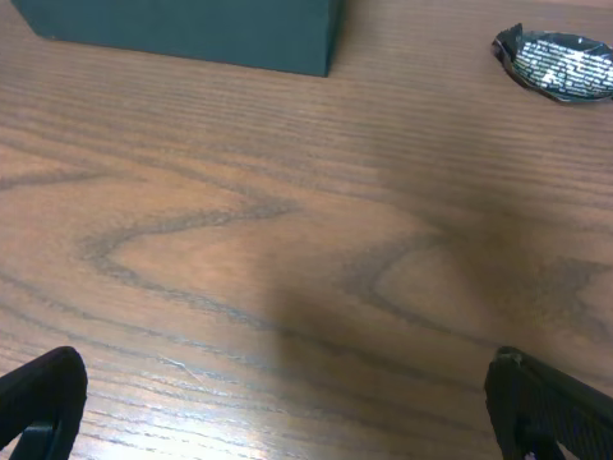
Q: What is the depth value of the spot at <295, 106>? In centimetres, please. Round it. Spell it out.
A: twenty-five centimetres
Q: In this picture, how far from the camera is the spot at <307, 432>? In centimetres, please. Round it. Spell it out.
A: eighteen centimetres
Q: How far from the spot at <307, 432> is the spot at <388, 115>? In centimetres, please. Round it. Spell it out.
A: eighteen centimetres
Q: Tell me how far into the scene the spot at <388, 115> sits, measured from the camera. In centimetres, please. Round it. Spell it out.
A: twenty-five centimetres
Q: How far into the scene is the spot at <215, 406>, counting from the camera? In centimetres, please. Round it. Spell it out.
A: nineteen centimetres
